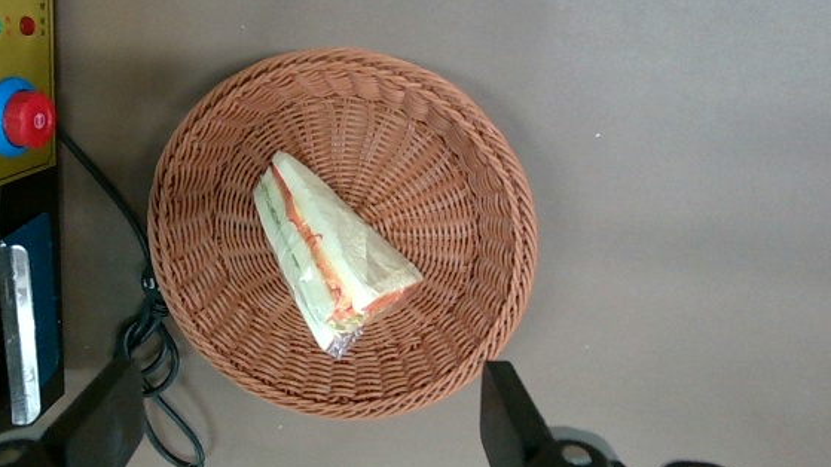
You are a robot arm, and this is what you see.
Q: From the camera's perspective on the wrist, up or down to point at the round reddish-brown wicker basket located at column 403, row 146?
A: up
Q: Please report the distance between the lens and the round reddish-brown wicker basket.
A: ~44.5 centimeters
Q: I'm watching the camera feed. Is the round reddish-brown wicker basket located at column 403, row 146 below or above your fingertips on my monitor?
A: above
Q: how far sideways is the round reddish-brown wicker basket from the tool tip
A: 4.8 centimeters to the right
